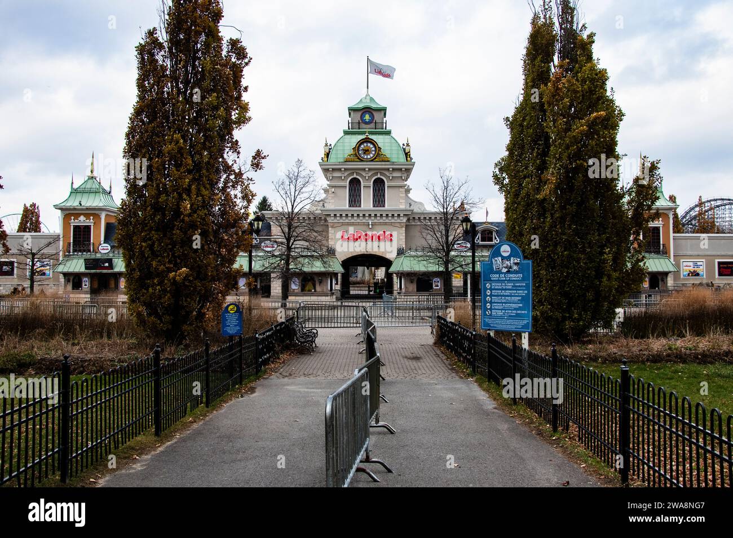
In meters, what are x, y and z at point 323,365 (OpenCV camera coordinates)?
(-1.22, 2.75, 15.12)

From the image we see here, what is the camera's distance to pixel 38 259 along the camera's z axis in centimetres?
4281

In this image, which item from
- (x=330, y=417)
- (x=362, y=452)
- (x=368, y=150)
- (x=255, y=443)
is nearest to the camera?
(x=330, y=417)

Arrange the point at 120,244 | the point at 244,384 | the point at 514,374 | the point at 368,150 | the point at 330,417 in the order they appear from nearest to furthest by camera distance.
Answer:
the point at 330,417 < the point at 514,374 < the point at 244,384 < the point at 120,244 < the point at 368,150

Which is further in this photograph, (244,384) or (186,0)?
(186,0)

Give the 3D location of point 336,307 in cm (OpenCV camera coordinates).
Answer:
(-153, 199, 2766)

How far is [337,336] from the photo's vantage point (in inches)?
925

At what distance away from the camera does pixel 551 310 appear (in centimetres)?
1512

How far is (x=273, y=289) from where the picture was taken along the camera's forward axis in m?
47.5

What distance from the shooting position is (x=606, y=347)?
1470cm

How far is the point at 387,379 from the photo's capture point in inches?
507

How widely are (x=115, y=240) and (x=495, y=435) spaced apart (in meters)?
11.4

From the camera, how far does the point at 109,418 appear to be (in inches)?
273

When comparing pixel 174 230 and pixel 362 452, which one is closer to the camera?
pixel 362 452

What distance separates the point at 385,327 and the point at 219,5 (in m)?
16.5

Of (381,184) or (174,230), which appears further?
(381,184)

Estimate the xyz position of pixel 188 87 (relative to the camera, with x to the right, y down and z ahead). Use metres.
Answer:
(-5.04, -5.15, 15.09)

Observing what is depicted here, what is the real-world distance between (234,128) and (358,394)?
11.8 m

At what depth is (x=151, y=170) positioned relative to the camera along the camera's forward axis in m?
14.4

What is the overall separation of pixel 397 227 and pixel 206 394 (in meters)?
39.9

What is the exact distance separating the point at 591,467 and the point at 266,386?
745cm

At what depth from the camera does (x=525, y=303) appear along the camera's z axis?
1159cm

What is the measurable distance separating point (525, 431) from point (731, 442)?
4024mm
